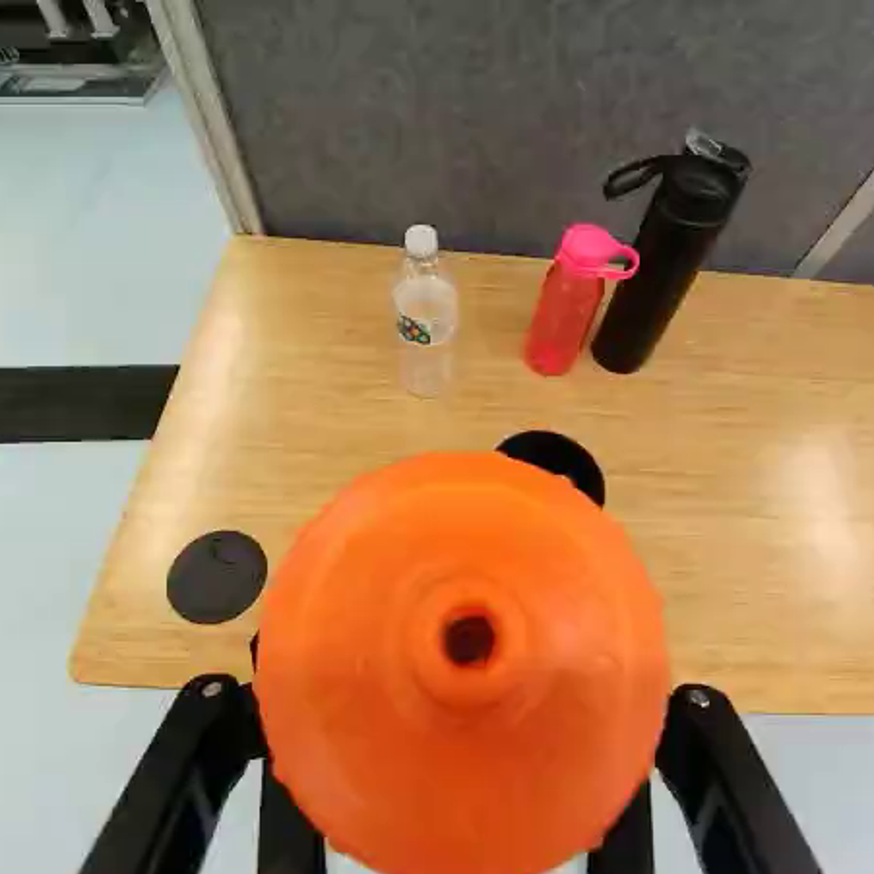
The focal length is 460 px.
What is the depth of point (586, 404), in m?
0.581
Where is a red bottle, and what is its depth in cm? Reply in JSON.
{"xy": [566, 312], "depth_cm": 50.8}
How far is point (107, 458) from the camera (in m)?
1.313
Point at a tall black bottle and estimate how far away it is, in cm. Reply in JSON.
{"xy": [665, 264], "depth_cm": 46.1}
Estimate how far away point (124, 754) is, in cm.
99.8
